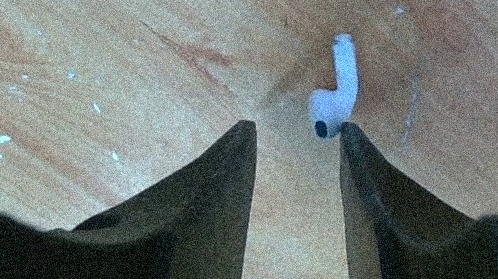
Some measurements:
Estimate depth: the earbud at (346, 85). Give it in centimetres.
Close to 15.2 cm.
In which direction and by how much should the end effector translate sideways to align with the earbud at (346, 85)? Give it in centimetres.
About 1.6 cm right.
